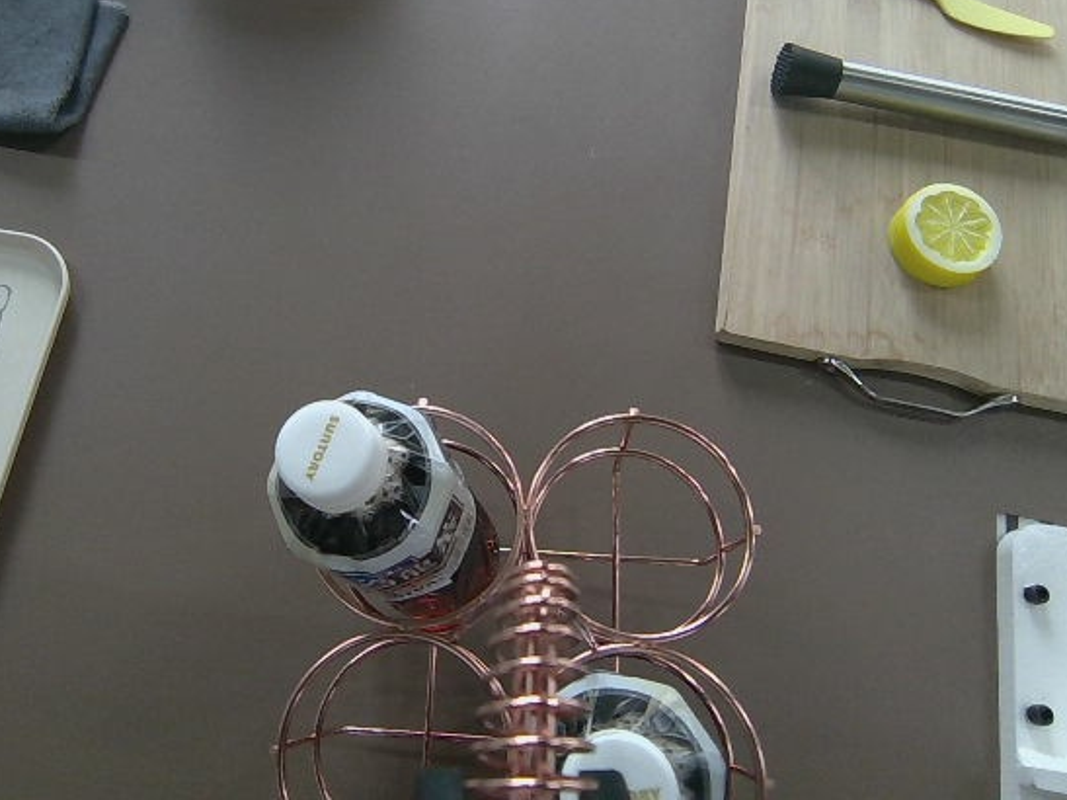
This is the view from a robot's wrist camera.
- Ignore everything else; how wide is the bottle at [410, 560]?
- 6.3 centimetres
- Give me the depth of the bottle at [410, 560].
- 33.1 centimetres
